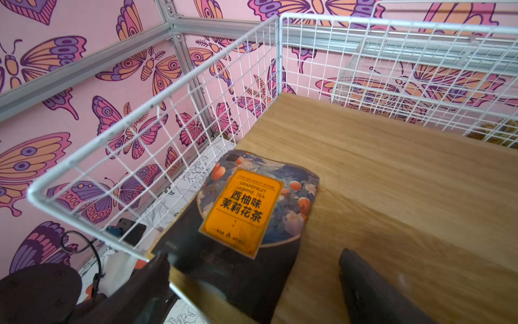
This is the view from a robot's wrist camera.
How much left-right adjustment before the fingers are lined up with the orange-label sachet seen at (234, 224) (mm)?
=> 13 mm left.
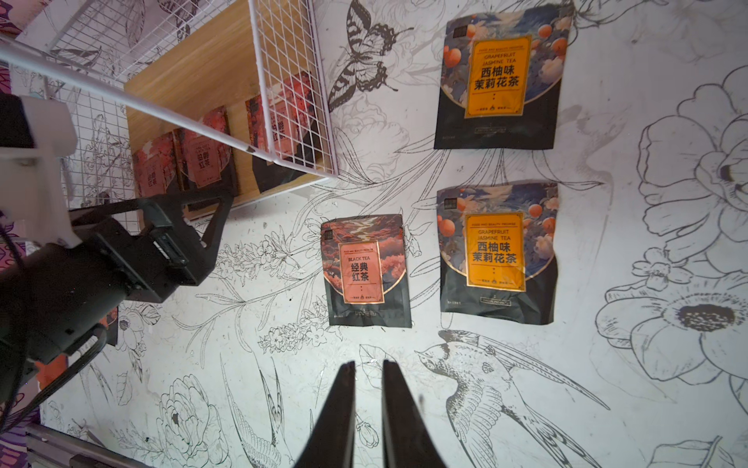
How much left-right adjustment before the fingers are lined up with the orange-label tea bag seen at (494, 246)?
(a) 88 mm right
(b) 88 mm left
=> a
